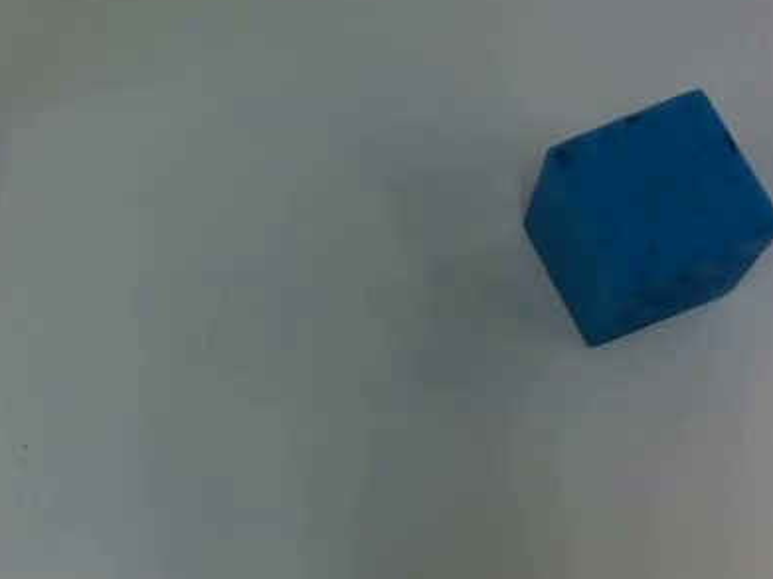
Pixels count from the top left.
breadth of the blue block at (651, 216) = 6.8 cm
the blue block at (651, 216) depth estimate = 34.6 cm
